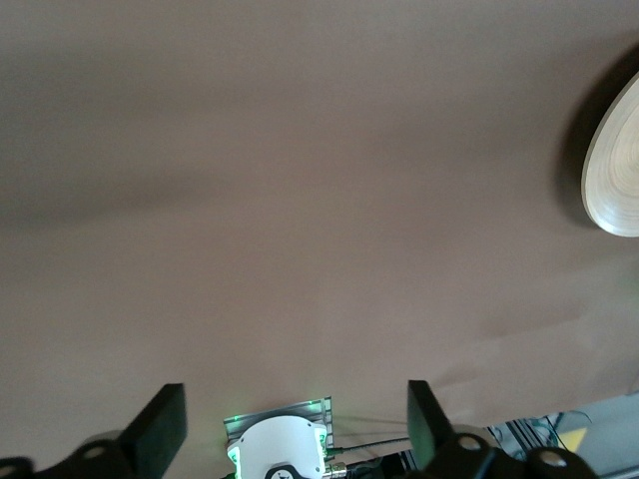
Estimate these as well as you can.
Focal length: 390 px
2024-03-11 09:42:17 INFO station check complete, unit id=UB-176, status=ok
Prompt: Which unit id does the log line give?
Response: UB-176

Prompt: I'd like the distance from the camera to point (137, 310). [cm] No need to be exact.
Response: Around 52 cm

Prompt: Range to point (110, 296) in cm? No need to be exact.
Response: Around 50 cm

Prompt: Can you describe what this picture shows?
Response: A plain beige-grey surface fills most of the view, with a pale round object at the right edge, two black gripper fingers at the bottom, and a white device with green-lit edges and some cables between and beside them.

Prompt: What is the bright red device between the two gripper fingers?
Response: The device between the gripper fingers is white, not red.

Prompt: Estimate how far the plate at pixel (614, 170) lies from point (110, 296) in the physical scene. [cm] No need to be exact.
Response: Around 71 cm

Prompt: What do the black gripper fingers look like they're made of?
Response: They look like they are made of hard black plastic or coated metal.

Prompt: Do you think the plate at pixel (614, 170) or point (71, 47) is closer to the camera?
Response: Point (71, 47)

